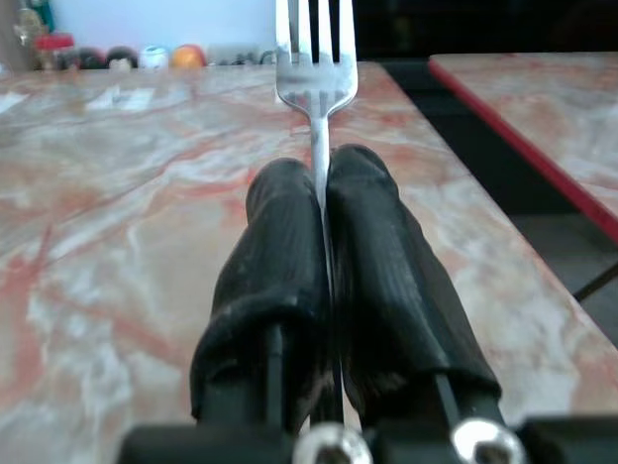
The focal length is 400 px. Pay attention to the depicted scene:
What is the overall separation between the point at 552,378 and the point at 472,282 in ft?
0.244

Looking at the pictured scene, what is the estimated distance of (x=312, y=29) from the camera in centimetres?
11.8

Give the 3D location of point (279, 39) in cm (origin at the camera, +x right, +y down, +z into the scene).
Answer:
(-0.9, -5.7, 11.7)

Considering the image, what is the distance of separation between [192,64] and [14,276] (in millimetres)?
629

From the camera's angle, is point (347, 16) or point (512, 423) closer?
point (347, 16)

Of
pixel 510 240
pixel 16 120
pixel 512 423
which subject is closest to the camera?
pixel 512 423

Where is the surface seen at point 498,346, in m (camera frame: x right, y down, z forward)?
(0.102, 0.061, 0.214)

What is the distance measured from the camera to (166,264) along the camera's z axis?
274 mm

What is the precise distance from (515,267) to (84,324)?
273 millimetres

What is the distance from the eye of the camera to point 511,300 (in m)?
0.241

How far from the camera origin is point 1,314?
246 millimetres

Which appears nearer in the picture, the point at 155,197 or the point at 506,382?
the point at 506,382

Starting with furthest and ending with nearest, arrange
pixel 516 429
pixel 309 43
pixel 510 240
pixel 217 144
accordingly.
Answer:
pixel 217 144 > pixel 510 240 > pixel 309 43 > pixel 516 429

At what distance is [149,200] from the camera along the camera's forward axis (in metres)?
0.347

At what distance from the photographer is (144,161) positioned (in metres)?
0.414

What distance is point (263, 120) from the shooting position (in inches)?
19.27

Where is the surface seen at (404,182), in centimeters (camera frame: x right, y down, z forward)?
(8.7, -4.5, 36.3)

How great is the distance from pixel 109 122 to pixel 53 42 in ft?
2.552

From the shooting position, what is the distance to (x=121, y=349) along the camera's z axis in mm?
217

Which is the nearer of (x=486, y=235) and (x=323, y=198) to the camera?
(x=323, y=198)

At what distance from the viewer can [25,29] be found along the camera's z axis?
3.848 ft

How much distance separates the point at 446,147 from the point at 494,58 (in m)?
0.584

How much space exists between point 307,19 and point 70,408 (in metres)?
0.199
